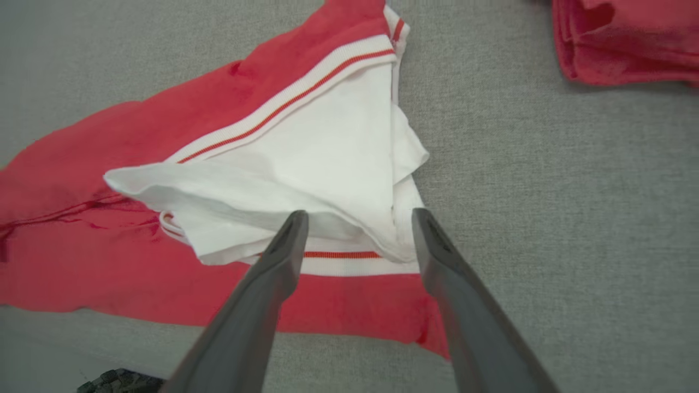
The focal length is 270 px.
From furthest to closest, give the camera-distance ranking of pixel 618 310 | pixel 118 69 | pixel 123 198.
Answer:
pixel 118 69
pixel 123 198
pixel 618 310

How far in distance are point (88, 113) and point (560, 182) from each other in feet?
1.11

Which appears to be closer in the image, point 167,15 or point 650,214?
point 650,214

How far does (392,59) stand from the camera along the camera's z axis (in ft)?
0.45

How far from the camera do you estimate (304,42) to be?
0.15 m

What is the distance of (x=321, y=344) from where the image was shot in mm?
150

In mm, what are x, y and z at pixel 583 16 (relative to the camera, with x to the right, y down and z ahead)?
(108, -83, 118)

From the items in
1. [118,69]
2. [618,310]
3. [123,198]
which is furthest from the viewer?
[118,69]

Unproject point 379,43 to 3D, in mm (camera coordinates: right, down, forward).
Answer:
(16, -79, 138)

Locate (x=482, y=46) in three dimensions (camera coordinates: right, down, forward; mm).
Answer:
(76, -85, 152)

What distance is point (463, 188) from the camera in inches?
5.50

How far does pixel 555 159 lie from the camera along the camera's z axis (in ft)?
0.43

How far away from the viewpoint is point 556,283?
4.90 inches

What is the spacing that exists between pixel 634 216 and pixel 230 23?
0.28 meters

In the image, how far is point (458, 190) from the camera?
0.460 ft

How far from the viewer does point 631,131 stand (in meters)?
0.13

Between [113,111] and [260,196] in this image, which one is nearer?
[260,196]

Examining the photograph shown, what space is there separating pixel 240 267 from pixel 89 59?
0.26 meters

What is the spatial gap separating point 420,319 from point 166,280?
0.15 m

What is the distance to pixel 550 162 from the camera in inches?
5.21

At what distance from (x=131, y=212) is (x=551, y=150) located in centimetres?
25.3

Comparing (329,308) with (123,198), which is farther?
(123,198)

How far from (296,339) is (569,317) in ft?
0.45
